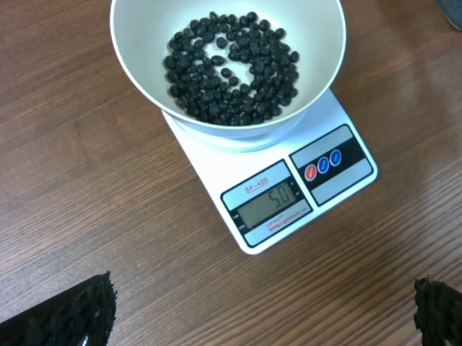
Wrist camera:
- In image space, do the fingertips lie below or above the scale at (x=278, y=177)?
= Below.
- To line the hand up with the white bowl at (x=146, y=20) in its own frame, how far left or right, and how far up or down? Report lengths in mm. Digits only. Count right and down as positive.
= (-100, -74)
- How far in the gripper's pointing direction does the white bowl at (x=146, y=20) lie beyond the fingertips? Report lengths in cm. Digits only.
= 21.4
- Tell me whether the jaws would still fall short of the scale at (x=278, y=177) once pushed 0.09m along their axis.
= Yes.
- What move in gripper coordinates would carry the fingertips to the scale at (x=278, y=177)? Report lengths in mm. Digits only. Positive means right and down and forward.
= (6, 56, 196)
